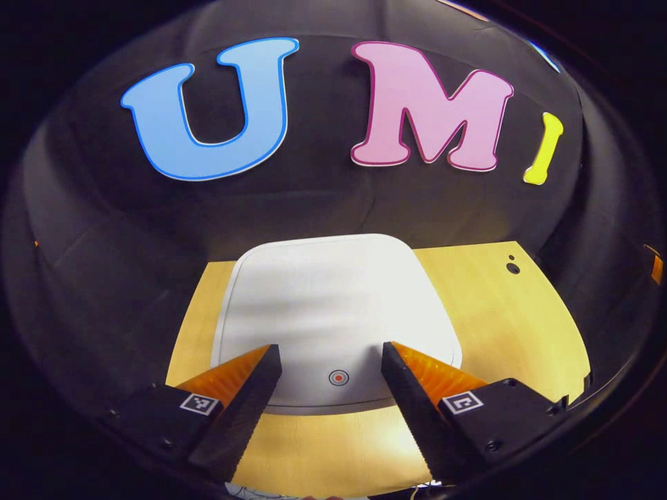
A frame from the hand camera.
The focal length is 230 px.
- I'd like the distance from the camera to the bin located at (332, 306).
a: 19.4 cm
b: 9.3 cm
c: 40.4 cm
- a
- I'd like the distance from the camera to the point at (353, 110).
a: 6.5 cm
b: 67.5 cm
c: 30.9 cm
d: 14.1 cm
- c
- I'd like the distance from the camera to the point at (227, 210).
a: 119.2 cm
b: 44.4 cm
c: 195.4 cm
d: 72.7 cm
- b
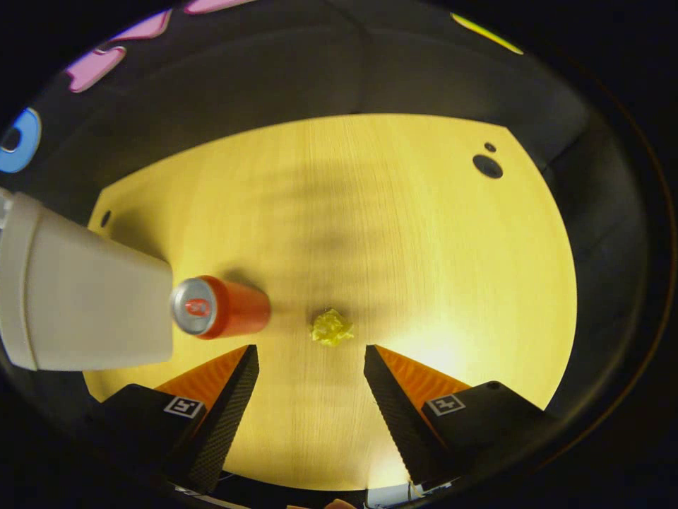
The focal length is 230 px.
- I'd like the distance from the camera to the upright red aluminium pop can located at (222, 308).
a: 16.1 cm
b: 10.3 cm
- a
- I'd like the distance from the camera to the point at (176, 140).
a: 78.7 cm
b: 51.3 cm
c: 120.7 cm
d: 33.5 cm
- d
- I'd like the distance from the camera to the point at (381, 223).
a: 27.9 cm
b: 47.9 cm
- a
